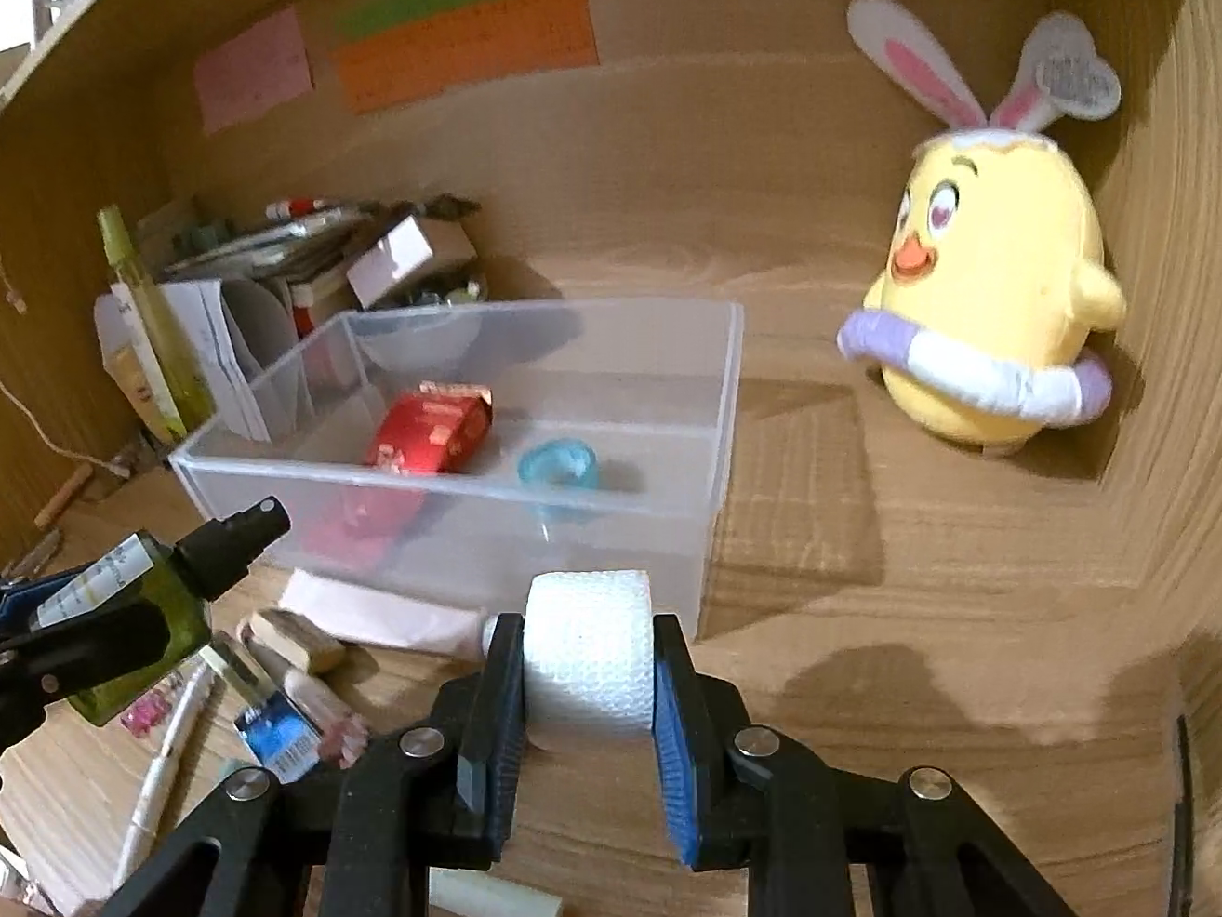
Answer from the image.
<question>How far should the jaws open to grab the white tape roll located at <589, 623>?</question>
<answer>24 millimetres.</answer>
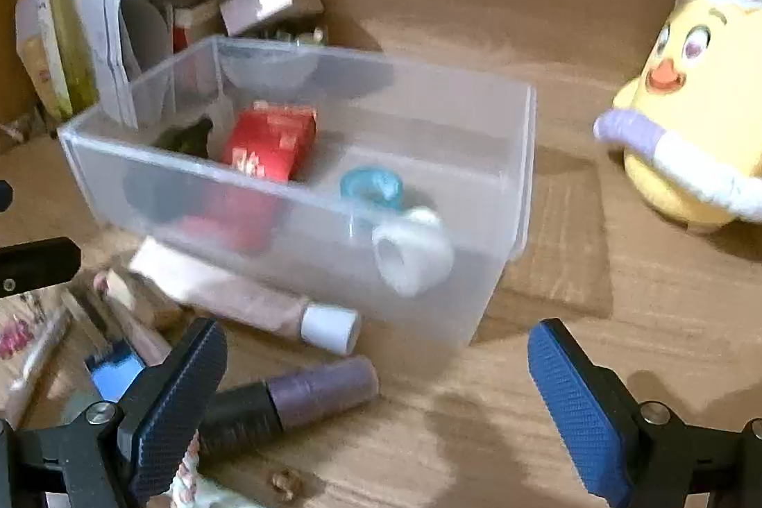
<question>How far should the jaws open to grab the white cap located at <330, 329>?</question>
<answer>26 millimetres.</answer>
